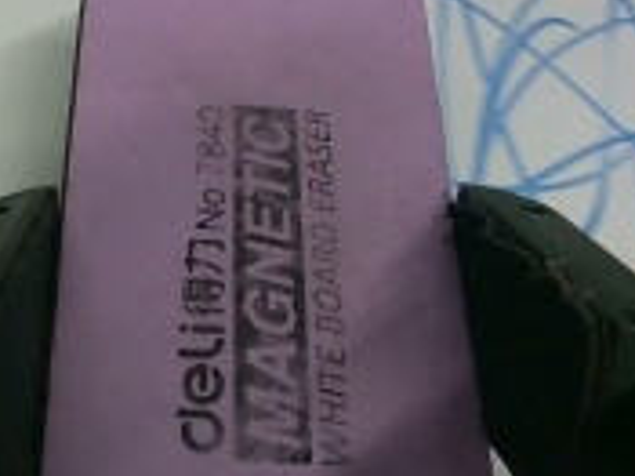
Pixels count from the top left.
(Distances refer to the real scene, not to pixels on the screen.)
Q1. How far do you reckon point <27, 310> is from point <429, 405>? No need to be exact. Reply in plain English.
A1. Around 4 cm, point to point.

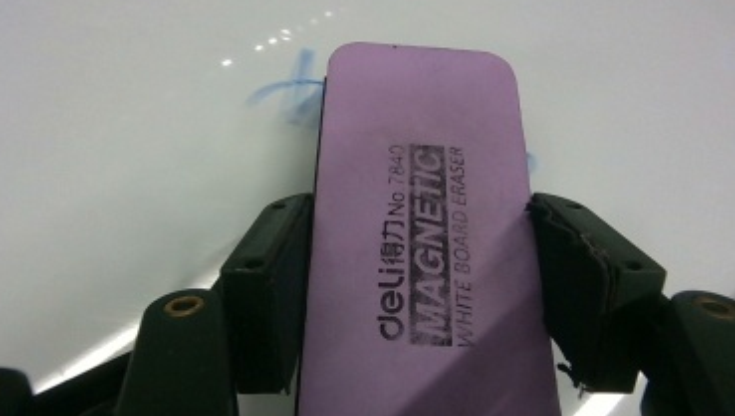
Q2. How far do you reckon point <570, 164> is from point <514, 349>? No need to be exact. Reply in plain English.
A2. Around 8 cm, point to point.

